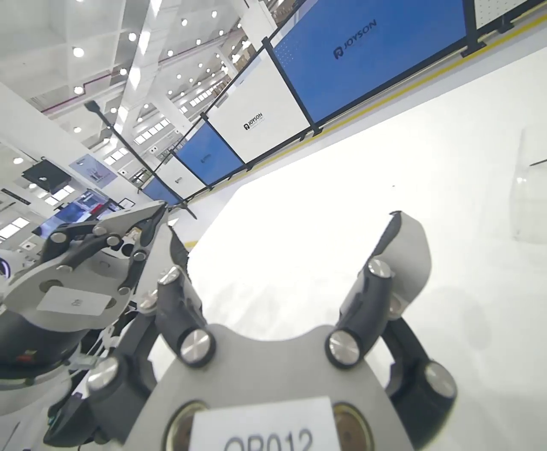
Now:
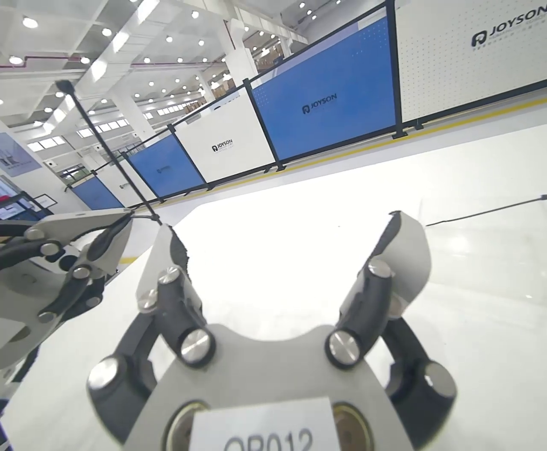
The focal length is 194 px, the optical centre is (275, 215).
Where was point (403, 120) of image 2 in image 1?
[479, 25]
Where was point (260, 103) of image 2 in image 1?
[284, 62]
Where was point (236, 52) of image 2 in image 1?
[250, 10]
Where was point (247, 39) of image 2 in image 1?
out of view
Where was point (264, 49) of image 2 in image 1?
out of view
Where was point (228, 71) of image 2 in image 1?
[246, 37]
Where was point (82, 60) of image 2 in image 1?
[121, 72]
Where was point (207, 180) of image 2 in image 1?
[245, 161]
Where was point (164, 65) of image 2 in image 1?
[185, 53]
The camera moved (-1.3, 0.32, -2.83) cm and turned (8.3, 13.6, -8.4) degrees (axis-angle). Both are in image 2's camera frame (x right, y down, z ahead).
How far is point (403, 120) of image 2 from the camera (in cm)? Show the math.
Same point in image 1: (479, 25)
Lens distortion: small
With the camera's turn undone = (479, 25) rotated by (-8.3, -13.6, 8.4) degrees = (403, 120)
Disparity in x = 403 - 403 = 0 px, too small to triangulate
Depth ≈ 185.3 cm
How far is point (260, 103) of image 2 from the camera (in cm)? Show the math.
Same point in image 1: (284, 62)
Lens distortion: small
With the camera's turn undone = (284, 62) rotated by (-8.3, -13.6, 8.4) degrees = (257, 102)
Disparity in x = 257 - 260 = -3 px, too small to triangulate
Depth ≈ 226.1 cm
